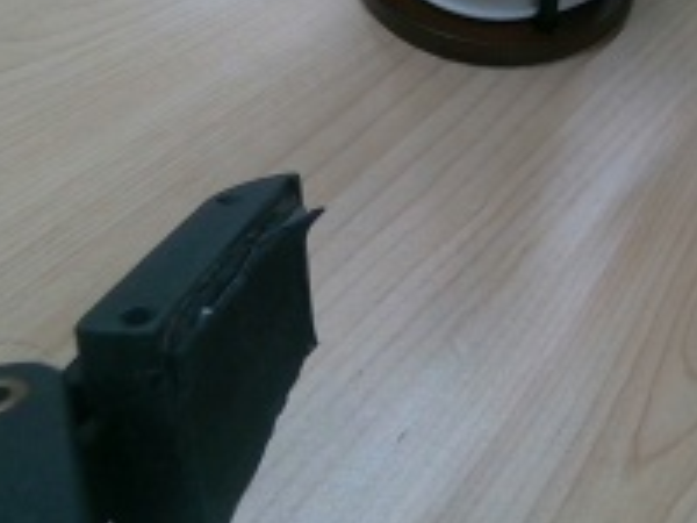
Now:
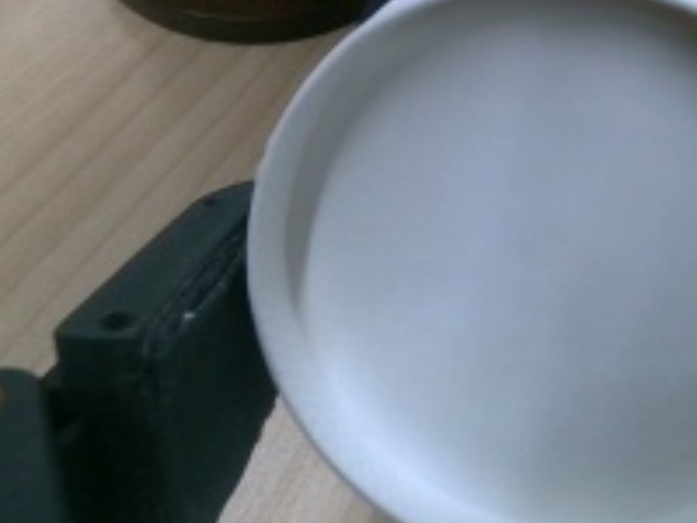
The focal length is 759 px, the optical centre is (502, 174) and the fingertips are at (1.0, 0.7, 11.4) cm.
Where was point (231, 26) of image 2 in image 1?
[469, 48]
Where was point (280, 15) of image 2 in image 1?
[513, 43]
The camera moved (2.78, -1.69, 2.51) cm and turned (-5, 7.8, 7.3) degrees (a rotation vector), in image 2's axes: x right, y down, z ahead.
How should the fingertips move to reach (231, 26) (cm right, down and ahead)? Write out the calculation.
Same point in image 1: (469, 48)
Lens distortion: small
With the camera's turn undone = (469, 48) rotated by (5, -7.8, -7.3) degrees = (342, -12)
Shift in x = 342 - 231 = 111 px
Pixels from centre = 342 - 502 = -160 px
Depth = (focal length × move right - pixels from centre × move ahead) / shift = (759 × 2.78 - (-160) × 2.51) / 111 = (2110.02 - (-401.6)) / 111 = 2511.62 / 111 = 22.6 cm
Right of the camera = (x - centre x) × depth / focal length = (231 - 502) × 22.6 / 759 = -8.1 cm
Down from the camera = (y - centre y) × depth / focal length = (26 - 174) × 22.6 / 759 = -4.4 cm
From the fingertips = (right, down, depth) - fingertips = (-8.1, -4.4, 22.6) - (1.0, 0.7, 11.4) = (-9.1, -5.1, 11.2) cm
Is that point where the fingertips would close? no
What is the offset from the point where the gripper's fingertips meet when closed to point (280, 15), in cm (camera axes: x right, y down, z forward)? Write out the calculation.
Same point in image 1: (513, 43)
Lens distortion: small
With the camera's turn undone = (513, 43) rotated by (5, -7.8, -7.3) degrees = (387, -22)
Shift in x = 387 - 280 = 107 px
Pixels from centre = 387 - 502 = -115 px
Depth = (focal length × move right - pixels from centre × move ahead) / shift = (759 × 2.78 - (-115) × 2.51) / 107 = (2110.02 - (-288.65)) / 107 = 2398.67 / 107 = 22.4 cm
Right of the camera = (x - centre x) × depth / focal length = (280 - 502) × 22.4 / 759 = -6.6 cm
Down from the camera = (y - centre y) × depth / focal length = (15 - 174) × 22.4 / 759 = -4.7 cm
From the fingertips = (right, down, depth) - fingertips = (-6.6, -4.7, 22.4) - (1.0, 0.7, 11.4) = (-7.6, -5.4, 11.0) cm
Is that point where the fingertips would close? no
